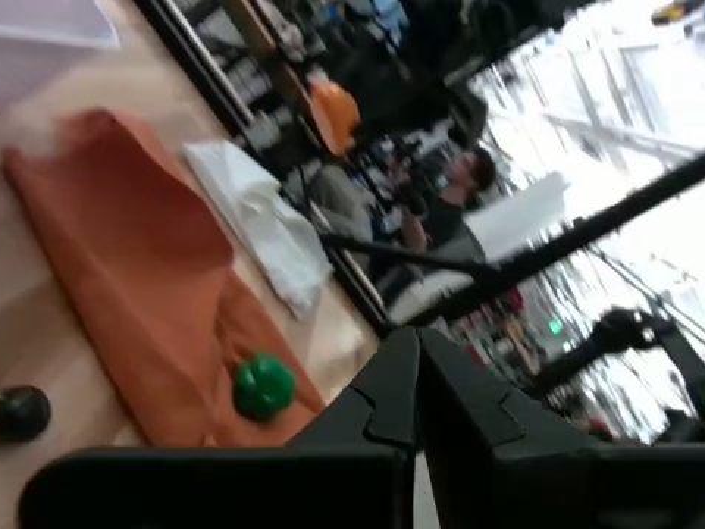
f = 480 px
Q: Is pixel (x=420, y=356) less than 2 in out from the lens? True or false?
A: False.
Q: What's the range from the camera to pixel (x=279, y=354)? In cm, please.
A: About 44.8 cm.
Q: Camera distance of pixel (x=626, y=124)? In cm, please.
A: About 377.7 cm.
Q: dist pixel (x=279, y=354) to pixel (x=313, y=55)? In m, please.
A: About 1.894 m.
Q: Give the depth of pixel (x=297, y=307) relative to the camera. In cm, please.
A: About 59.2 cm.
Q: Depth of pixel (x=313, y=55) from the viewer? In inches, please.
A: About 81.2 in.
